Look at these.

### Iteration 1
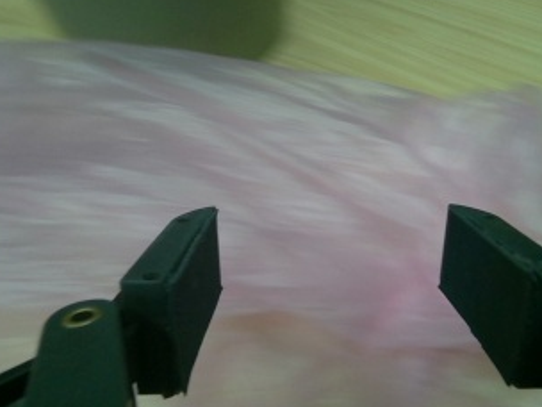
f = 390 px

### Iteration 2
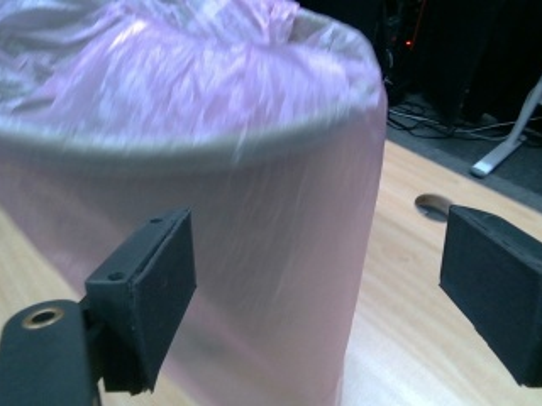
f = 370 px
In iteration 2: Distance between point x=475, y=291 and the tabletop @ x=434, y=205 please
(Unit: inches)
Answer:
14.4 inches
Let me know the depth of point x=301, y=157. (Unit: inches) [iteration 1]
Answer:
8.4 inches
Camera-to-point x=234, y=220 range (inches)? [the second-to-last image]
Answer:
7.4 inches
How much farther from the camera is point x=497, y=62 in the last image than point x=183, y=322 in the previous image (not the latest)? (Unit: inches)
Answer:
57.0 inches
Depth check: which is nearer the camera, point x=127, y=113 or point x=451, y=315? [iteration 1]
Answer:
point x=451, y=315
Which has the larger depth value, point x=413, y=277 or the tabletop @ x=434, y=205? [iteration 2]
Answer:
the tabletop @ x=434, y=205
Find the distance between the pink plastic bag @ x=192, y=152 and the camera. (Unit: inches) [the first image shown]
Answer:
8.6 inches
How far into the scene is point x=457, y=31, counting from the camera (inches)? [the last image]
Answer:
61.3 inches
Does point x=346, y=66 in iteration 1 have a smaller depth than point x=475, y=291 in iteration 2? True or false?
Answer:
false
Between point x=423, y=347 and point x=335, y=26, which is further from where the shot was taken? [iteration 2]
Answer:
point x=423, y=347
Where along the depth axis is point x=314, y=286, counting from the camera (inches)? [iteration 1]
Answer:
6.5 inches
